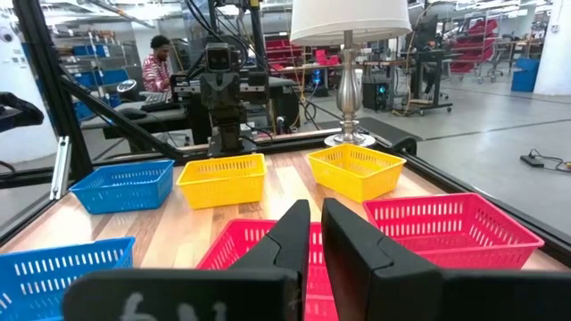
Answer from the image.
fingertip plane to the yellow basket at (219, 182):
0.357 metres
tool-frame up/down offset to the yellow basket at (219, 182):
0.152 metres down
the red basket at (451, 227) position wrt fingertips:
0.202 metres to the right, then 0.160 metres down, then 0.231 metres forward
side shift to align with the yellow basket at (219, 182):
0.132 metres to the left
